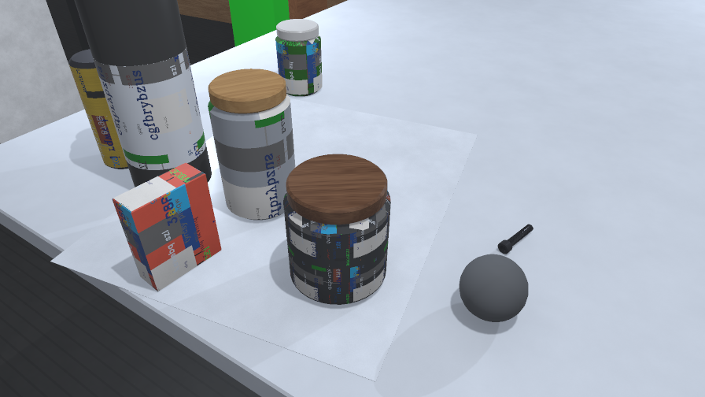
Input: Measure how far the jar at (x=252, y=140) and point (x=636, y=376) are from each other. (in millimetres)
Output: I'd say 371 mm.
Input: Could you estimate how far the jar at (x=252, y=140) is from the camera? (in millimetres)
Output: Roughly 450 mm from the viewpoint.
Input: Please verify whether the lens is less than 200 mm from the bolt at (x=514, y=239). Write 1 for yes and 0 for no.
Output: 0
